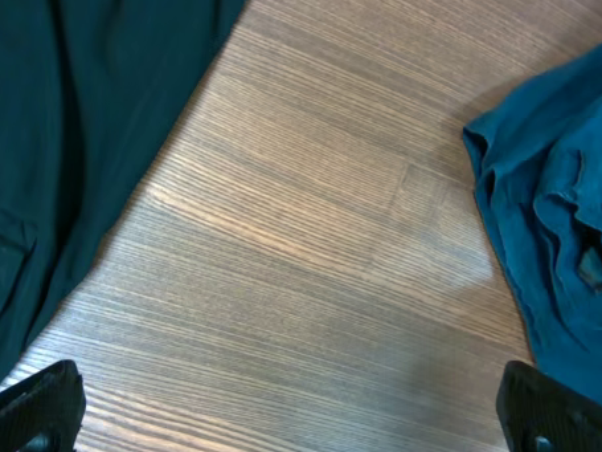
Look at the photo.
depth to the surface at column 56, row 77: 0.249 m
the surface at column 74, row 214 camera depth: 0.259 m
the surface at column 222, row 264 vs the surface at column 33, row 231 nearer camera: the surface at column 33, row 231
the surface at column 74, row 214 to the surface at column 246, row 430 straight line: 0.183 m
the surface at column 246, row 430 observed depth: 0.296 m
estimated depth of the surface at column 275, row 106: 0.297 m
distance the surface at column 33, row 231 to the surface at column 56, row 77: 0.091 m
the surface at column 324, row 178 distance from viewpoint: 0.307 m
